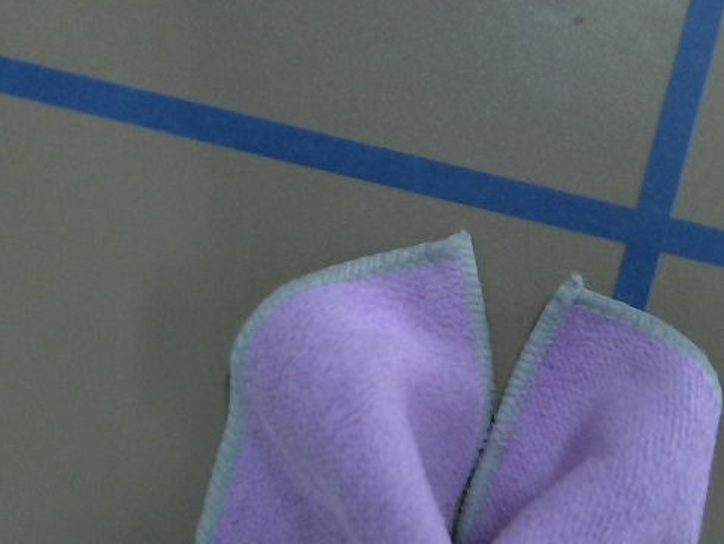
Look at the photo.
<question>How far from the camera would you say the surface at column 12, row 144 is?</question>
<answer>20.3 cm or so.</answer>
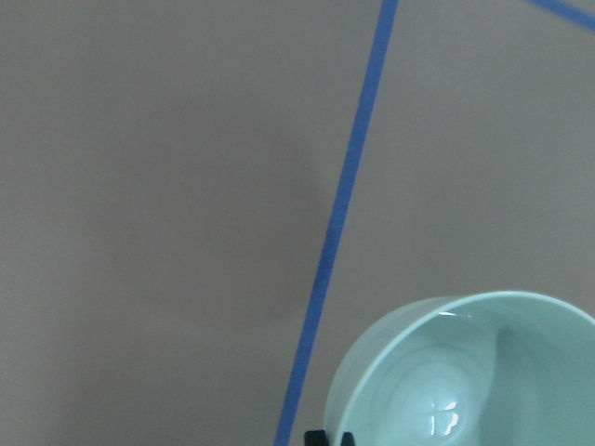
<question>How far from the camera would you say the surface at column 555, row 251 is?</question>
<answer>33.0 cm or so.</answer>
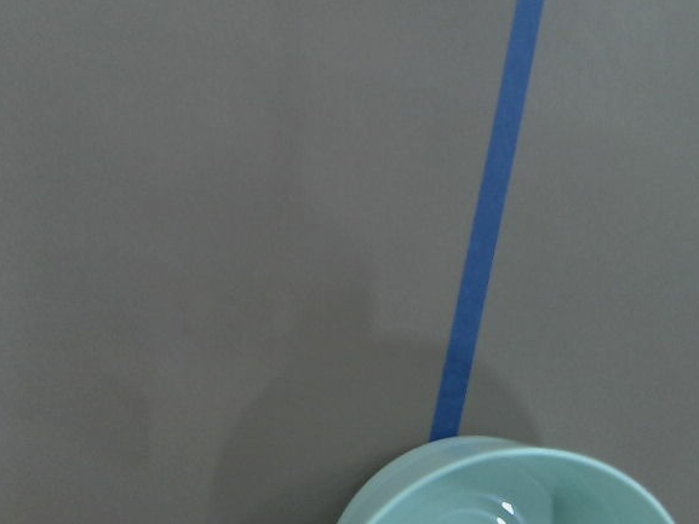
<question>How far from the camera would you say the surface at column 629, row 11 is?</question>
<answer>21.0 cm or so.</answer>
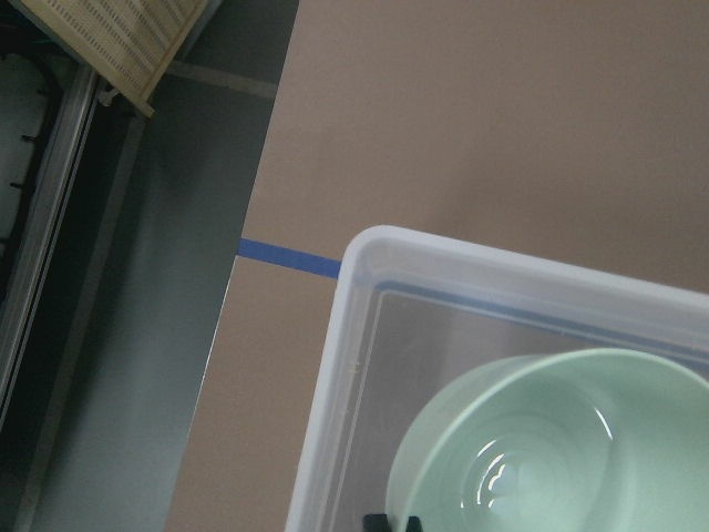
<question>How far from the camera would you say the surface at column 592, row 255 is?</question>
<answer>28.3 cm or so.</answer>
